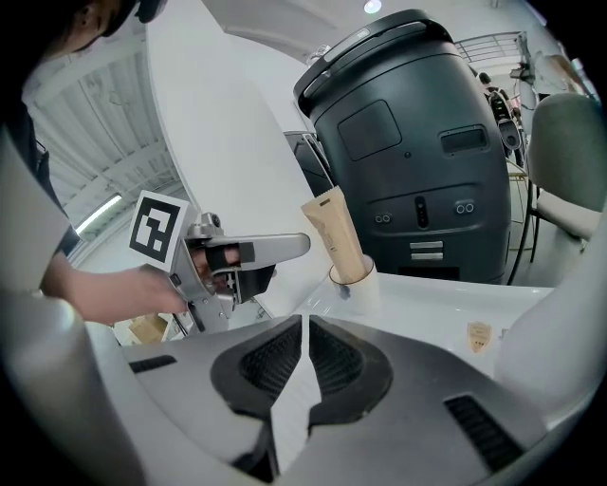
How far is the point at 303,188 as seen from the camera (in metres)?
0.335

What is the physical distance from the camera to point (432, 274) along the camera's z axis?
378 mm

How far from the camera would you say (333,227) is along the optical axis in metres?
0.158

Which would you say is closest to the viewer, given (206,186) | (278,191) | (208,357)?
(208,357)

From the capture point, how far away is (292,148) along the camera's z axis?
653 mm

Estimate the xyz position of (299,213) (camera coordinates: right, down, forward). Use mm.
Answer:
(-14, -74, 327)

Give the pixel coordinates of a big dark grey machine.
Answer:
(417, 143)

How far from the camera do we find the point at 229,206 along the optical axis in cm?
23.2

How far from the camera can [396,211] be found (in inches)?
14.76

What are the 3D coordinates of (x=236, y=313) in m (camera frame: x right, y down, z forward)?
(-0.275, 0.276, 0.512)

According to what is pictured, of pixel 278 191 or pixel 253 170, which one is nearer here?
pixel 253 170

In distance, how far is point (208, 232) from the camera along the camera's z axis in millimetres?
127

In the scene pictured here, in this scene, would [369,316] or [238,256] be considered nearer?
[238,256]

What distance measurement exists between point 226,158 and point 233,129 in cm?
7.1

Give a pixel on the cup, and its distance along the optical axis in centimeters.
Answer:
[356,280], 20.6 centimeters

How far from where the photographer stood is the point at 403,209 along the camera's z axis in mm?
359

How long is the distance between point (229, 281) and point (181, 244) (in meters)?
0.088

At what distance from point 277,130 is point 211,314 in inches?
15.06

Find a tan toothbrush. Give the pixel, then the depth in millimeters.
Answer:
(337,236), 164 millimeters

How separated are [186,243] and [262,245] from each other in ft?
0.232
